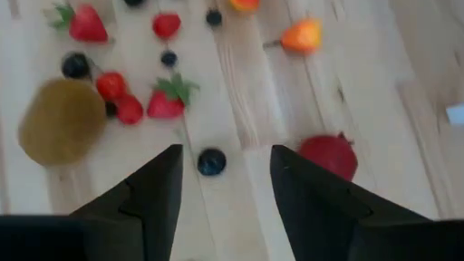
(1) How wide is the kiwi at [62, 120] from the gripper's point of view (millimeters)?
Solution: 59 millimeters.
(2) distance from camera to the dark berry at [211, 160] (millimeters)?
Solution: 250 millimeters.
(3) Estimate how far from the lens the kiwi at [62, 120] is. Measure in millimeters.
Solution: 227 millimeters.
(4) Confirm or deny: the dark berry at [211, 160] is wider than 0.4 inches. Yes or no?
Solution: Yes.
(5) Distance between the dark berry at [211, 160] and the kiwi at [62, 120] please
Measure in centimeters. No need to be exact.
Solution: 12 centimeters.
